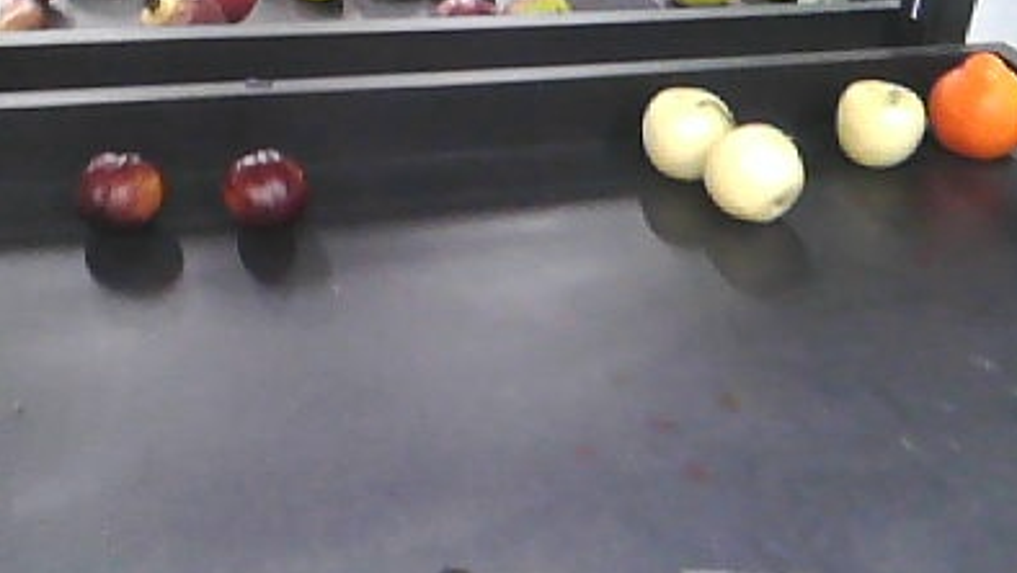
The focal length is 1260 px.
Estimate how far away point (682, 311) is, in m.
0.952
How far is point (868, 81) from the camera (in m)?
1.173
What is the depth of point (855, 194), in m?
1.133
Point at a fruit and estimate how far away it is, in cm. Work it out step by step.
Location: (976, 101)
Edge pixels: (944, 74), (1015, 146)
Size in the image = sqrt((1015 - 944)**2 + (146 - 74)**2) = 101 px
True size ~ 9.4 cm
Distance = focal length * true size / size in the image = 1260 * 9.4 / 101 = 117.3 cm
